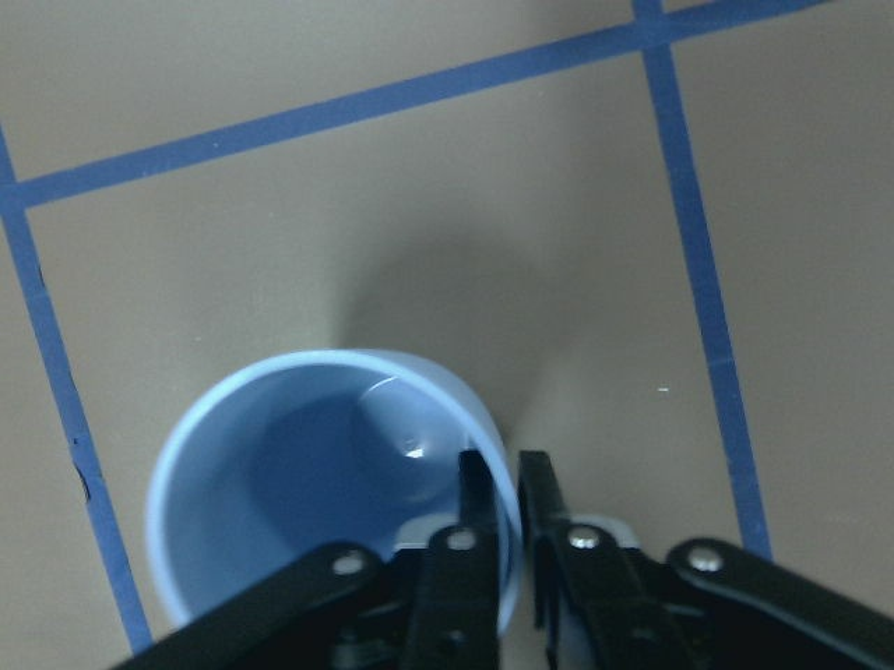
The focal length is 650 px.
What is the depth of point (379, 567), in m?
0.109
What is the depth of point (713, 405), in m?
0.238
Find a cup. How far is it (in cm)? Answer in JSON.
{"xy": [312, 450], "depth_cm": 21.0}
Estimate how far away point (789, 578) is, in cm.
10.1
